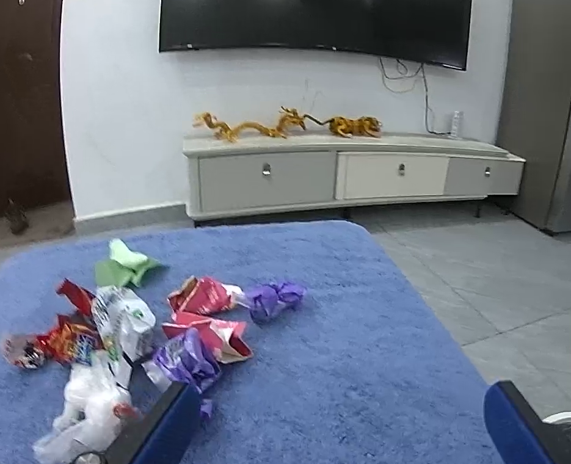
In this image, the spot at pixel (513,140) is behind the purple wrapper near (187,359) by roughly 1.69 m.
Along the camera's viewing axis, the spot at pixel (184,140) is 1.61 m out.
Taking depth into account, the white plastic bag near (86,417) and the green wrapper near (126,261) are 0.21 m apart.
